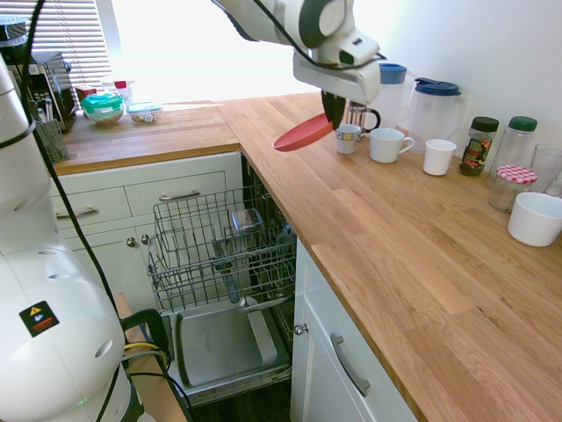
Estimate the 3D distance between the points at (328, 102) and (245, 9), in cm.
26.5
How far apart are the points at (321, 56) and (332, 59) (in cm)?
2.2
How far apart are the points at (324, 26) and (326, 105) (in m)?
0.234
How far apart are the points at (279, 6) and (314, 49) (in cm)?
13.4
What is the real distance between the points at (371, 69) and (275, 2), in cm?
21.1
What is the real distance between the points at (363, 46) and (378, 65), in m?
0.048
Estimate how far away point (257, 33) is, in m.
0.566
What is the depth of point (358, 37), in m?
0.612
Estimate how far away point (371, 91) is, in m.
0.640
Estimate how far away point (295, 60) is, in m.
0.716
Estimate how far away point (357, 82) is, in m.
0.638
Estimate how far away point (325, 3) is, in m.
0.497
